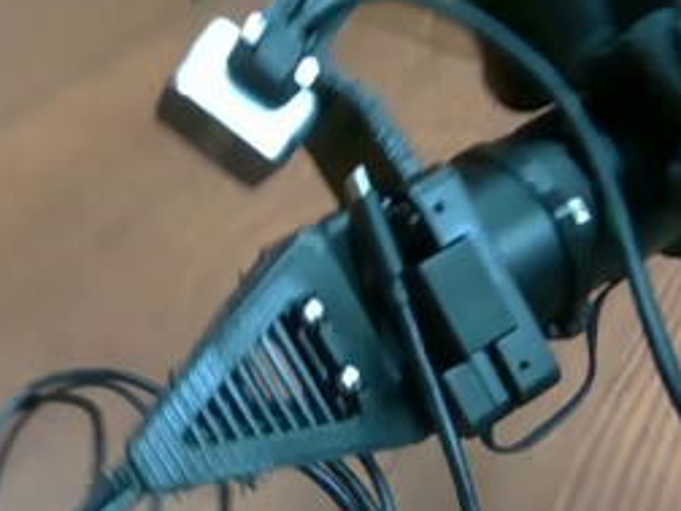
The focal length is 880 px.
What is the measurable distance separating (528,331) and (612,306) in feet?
1.523

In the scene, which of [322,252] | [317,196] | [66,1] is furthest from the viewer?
[66,1]

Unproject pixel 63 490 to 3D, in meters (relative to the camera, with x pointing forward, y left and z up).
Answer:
(0.485, 0.160, -0.136)

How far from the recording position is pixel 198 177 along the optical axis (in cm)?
72.1

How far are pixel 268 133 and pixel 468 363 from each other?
0.081 m

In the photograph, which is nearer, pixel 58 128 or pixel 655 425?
pixel 655 425

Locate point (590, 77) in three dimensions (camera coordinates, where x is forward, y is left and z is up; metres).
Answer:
(0.263, -0.069, 0.050)

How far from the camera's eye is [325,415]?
0.237 meters

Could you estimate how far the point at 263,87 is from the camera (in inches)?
9.38

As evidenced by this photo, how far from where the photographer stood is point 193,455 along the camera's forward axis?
0.755 ft

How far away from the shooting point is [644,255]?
0.276 metres

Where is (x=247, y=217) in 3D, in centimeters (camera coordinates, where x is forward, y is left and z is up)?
(68.9, 7.5, 2.9)

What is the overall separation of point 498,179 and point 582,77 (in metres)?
0.040

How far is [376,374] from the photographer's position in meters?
0.236

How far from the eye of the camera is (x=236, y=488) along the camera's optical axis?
503 mm

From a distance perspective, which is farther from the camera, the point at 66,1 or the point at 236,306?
the point at 66,1

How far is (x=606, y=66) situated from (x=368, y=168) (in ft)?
0.237

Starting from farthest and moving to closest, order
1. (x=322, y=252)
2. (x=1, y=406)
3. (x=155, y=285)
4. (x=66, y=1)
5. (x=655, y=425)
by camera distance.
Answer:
(x=66, y=1) > (x=155, y=285) > (x=655, y=425) > (x=1, y=406) > (x=322, y=252)

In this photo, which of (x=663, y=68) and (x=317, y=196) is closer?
(x=663, y=68)

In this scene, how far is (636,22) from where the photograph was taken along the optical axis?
25.1 centimetres

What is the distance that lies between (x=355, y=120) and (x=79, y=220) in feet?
1.527

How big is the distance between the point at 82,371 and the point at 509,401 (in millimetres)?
391

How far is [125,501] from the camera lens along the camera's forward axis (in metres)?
0.226
